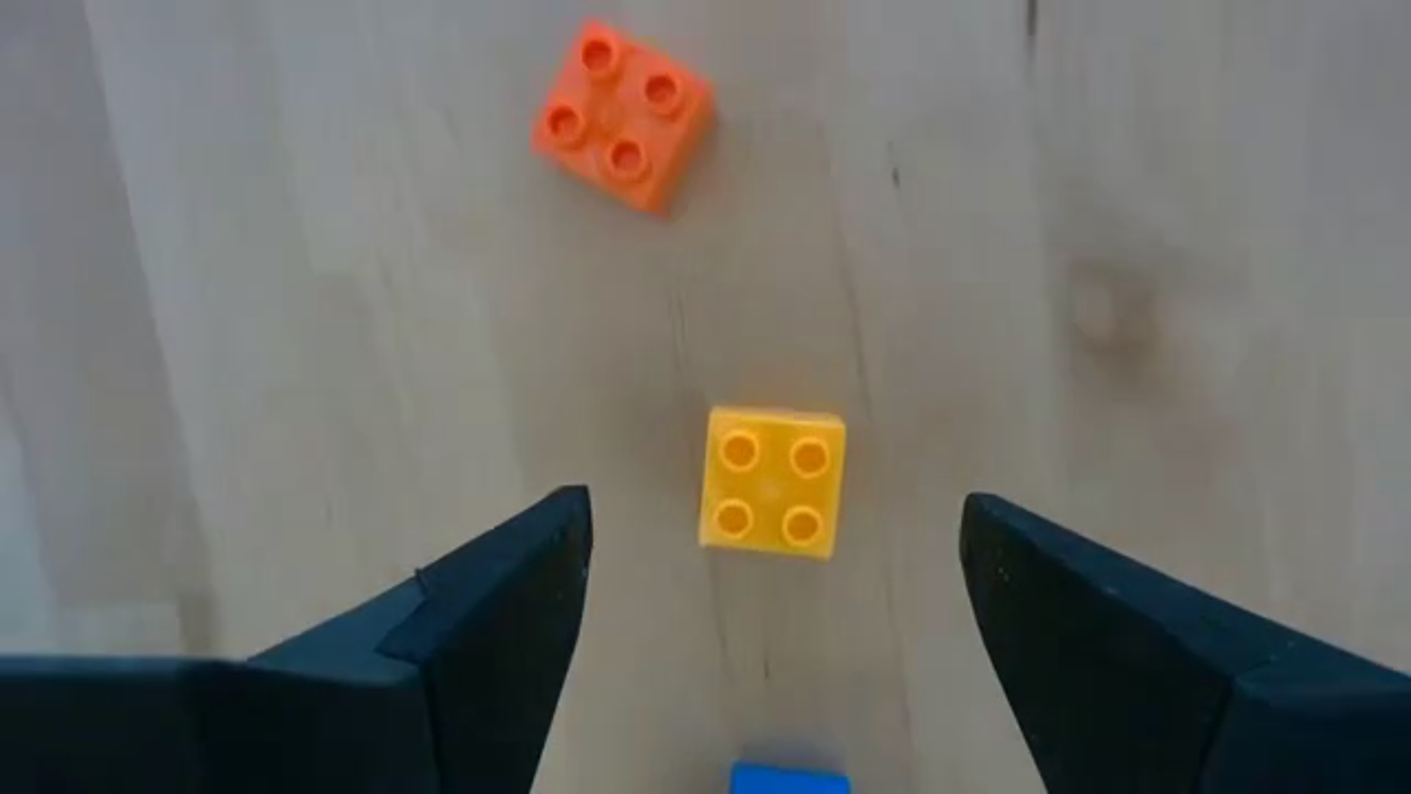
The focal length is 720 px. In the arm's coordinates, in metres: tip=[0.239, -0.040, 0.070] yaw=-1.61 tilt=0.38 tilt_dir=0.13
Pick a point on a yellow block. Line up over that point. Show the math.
Yellow block: pixel (770, 479)
Going straight down, the gripper lands at: (772, 493)
Gap right in the picture ≈ -0.001 m
Gap up in the picture ≈ 0.003 m
Picture right, in the arm's axes = (cos(yaw), sin(yaw)) = (cos(-1.61), sin(-1.61)) = (-0.039, -0.999)
Picture up, in the arm's axes = (-sin(yaw), cos(yaw)) = (0.999, -0.039)
Move = gap right × picture right + gap up × picture up = -0.001 × (-0.039, -0.999) + 0.003 × (0.999, -0.039) = (0.003, 0.001) m
Target = tip + move = (0.239, -0.040) + (0.003, 0.001) = (0.242, -0.039) m
Distance to move = √(0.003² + 0.001²) = 0.003 m
Lined up already (within 0.02 m)? 0.003 < 0.02, so yes
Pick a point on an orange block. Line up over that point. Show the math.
Orange block: pixel (622, 111)
Going straight down, the gripper lands at: (772, 493)
Gap right in the picture ≈ -0.033 m
Gap up in the picture ≈ 0.087 m
Picture right, in the arm's axes = (cos(yaw), sin(yaw)) = (cos(-1.61), sin(-1.61)) = (-0.039, -0.999)
Picture up, in the arm's axes = (-sin(yaw), cos(yaw)) = (0.999, -0.039)
Move = gap right × picture right + gap up × picture up = -0.033 × (-0.039, -0.999) + 0.087 × (0.999, -0.039) = (0.088, 0.030) m
Target = tip + move = (0.239, -0.040) + (0.088, 0.030) = (0.327, -0.010) m
Distance to move = √(0.088² + 0.030²) = 0.093 m
Lined up already (within 0.02 m)? 0.093 ≥ 0.02, so no
